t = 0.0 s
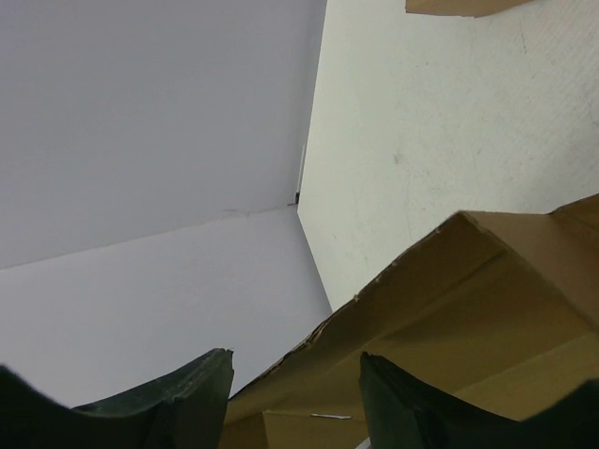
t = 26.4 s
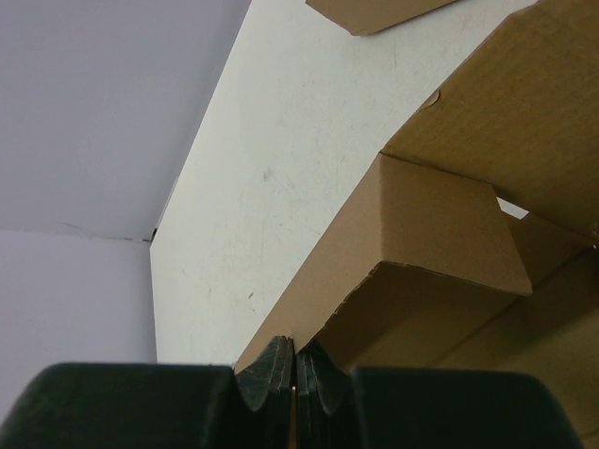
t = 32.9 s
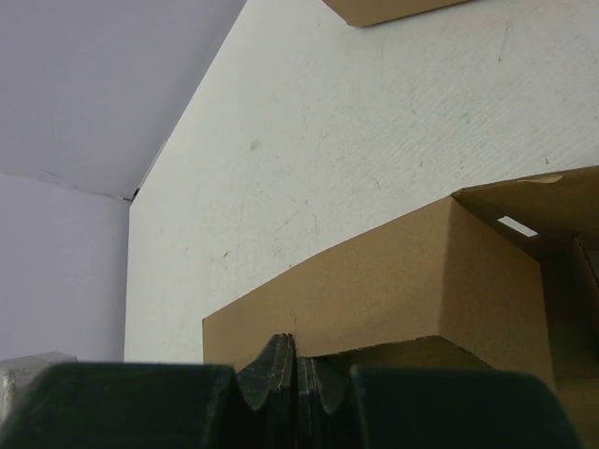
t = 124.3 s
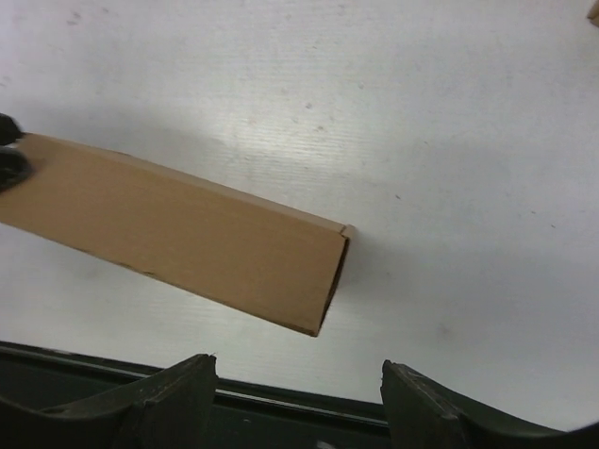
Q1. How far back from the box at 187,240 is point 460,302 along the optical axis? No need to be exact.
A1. about 0.08 m

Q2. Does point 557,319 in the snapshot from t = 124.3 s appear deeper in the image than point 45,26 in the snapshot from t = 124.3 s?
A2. nope

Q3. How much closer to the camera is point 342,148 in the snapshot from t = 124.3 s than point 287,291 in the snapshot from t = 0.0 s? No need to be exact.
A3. 0.60 m

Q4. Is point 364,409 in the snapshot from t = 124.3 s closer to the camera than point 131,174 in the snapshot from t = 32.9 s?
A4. yep

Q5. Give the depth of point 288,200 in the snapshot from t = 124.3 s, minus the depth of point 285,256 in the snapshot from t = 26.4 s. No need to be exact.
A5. -0.08 m

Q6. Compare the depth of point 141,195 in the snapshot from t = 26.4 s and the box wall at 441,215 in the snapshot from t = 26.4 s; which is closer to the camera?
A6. the box wall at 441,215 in the snapshot from t = 26.4 s

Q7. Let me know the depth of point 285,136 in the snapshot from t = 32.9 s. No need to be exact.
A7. about 0.37 m

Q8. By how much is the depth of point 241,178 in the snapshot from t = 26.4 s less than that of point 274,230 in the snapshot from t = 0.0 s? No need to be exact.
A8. 0.48 m

